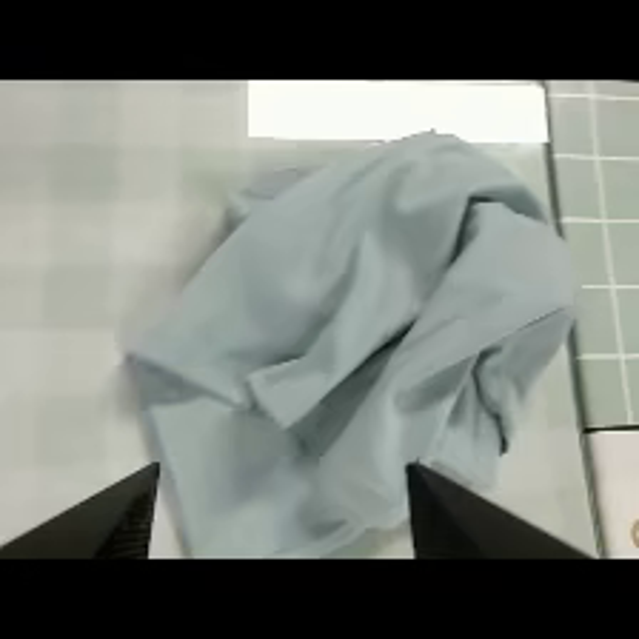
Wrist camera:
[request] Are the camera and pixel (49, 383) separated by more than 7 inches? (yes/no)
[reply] Yes.
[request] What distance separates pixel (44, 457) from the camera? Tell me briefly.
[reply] Roughly 15.1 inches from the viewpoint.
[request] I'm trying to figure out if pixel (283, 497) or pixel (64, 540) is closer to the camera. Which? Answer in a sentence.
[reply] Pixel (64, 540) is closest.
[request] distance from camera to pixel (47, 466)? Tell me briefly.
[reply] Maybe 15.1 inches.
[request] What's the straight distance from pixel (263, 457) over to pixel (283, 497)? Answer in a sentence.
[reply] My estimate is 1.1 inches.
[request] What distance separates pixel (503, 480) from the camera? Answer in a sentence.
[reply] Its depth is about 16.9 inches.
